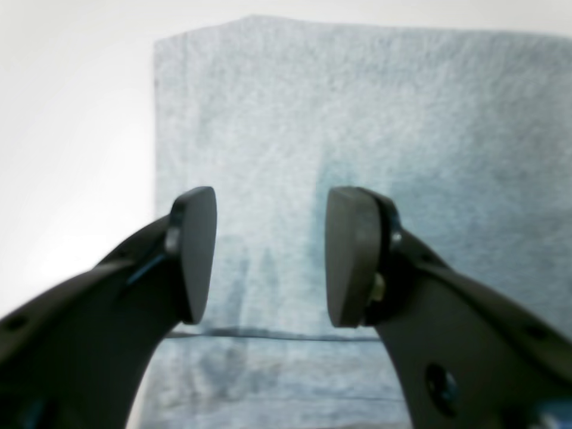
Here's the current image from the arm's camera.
Input: Estimate the distance from the camera to the spot @ (373, 30).
Output: The spot @ (373, 30) sits about 0.218 metres away.
Input: Give me the depth of pixel (218, 60).
Output: Somewhere near 0.214 metres.
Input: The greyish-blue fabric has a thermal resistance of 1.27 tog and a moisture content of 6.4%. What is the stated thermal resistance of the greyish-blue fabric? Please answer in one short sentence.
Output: The fabric's stated thermal resistance is 1.27 tog.
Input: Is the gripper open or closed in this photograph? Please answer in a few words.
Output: The gripper is open.
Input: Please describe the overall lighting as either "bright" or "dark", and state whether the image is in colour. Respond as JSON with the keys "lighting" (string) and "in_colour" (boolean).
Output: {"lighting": "bright", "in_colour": true}
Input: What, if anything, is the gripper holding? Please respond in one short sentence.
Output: The gripper is not holding anything.
